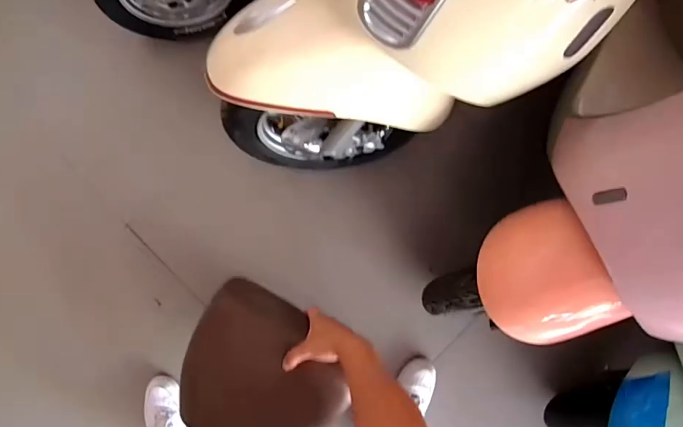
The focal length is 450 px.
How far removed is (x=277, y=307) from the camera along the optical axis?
0.732 m

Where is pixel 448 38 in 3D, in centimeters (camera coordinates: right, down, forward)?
(14.0, -20.4, 50.2)

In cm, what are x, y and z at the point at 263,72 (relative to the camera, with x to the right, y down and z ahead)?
(-10.6, -20.5, 61.9)

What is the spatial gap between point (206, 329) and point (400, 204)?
1.746 ft

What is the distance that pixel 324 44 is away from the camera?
589 mm

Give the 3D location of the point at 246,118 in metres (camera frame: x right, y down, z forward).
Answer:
(-0.171, -0.176, 0.798)

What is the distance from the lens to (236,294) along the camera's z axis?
28.59 inches

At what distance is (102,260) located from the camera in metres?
1.010

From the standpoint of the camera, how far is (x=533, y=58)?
502 millimetres

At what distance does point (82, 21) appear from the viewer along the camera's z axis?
1.013 meters

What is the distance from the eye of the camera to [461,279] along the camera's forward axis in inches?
31.46

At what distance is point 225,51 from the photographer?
0.623 m

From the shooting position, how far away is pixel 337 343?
2.089ft
